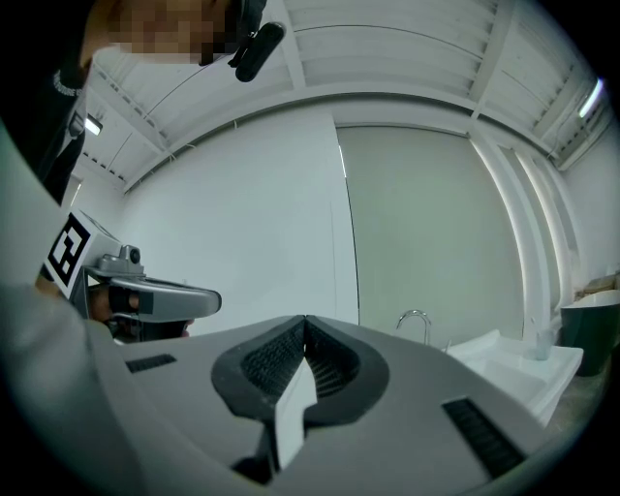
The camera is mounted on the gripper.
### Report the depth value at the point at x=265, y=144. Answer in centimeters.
97.6cm

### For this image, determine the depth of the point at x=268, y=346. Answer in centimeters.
6.7cm

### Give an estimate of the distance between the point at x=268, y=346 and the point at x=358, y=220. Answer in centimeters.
88.6cm

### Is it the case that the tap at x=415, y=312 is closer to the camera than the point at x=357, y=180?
yep

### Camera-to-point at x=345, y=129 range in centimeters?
110.0cm

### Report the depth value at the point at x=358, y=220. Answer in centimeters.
86.3cm

